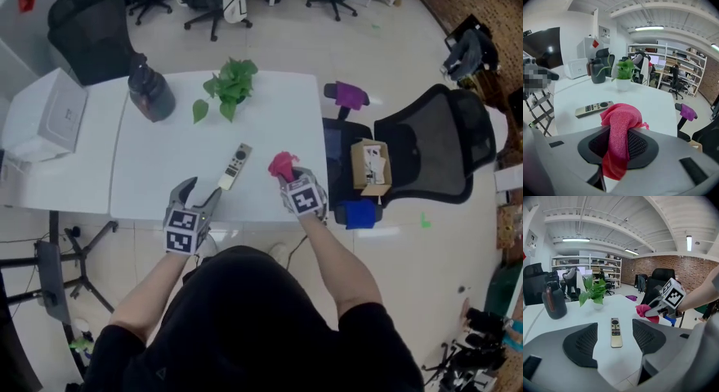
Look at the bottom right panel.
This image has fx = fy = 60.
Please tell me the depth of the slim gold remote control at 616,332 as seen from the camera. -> In this image, the depth of the slim gold remote control at 616,332 is roughly 232 millimetres.
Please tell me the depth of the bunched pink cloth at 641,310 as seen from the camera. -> In this image, the depth of the bunched pink cloth at 641,310 is roughly 280 millimetres.
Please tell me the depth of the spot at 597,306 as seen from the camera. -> In this image, the depth of the spot at 597,306 is roughly 381 millimetres.
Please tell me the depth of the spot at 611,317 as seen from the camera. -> In this image, the depth of the spot at 611,317 is roughly 328 millimetres.
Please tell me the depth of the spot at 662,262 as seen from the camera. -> In this image, the depth of the spot at 662,262 is roughly 3186 millimetres.
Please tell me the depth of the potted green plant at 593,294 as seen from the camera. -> In this image, the depth of the potted green plant at 593,294 is roughly 358 millimetres.
